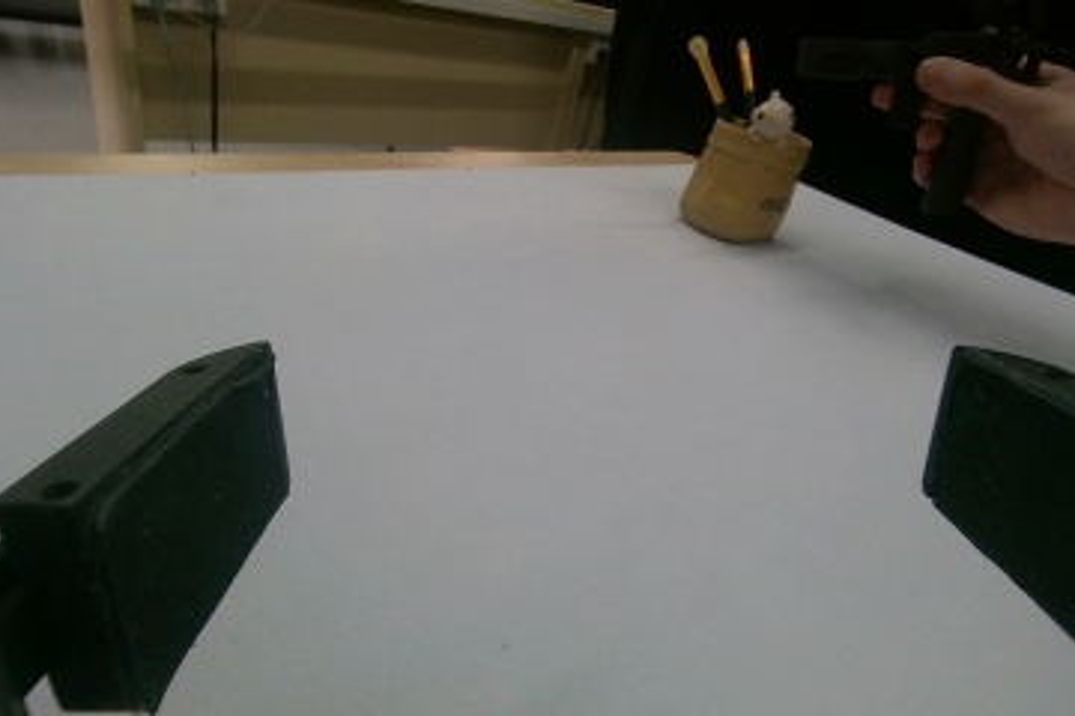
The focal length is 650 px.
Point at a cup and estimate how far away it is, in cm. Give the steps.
Position in the image: (736, 195)
Edges: (717, 238), (765, 138)
Size in the image = √((765 - 717)² + (238 - 138)²) = 111 px
Actual size ≈ 7.5 cm
Depth = focal length · actual size / size in the image = 650 · 7.5 / 111 = 43.9 cm
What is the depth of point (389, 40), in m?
1.564
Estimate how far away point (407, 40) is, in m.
1.589
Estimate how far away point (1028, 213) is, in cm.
40.6
